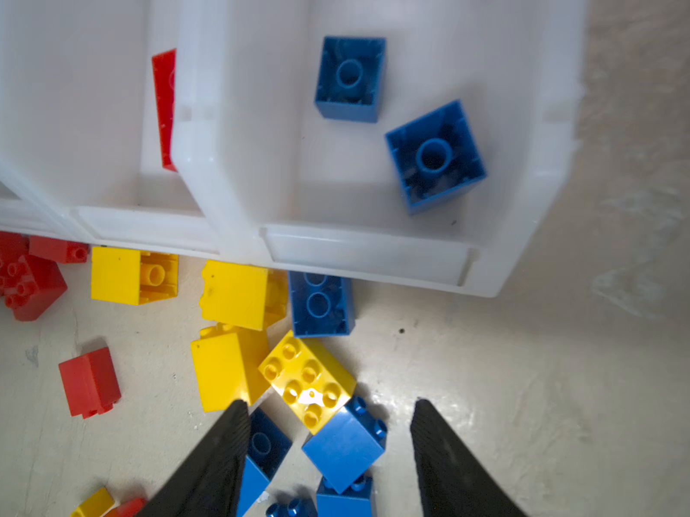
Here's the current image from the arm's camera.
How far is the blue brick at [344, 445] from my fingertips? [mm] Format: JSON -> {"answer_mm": 84}
